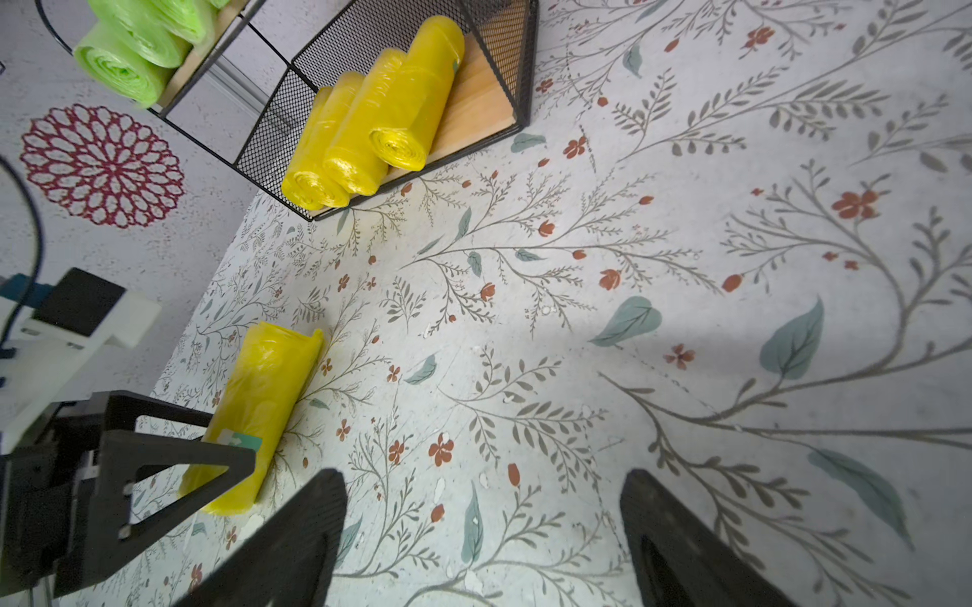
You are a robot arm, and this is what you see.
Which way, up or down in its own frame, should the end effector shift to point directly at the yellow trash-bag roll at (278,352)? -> down
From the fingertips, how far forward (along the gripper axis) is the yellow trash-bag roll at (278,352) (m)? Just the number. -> 0.164
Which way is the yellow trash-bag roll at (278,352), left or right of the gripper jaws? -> left
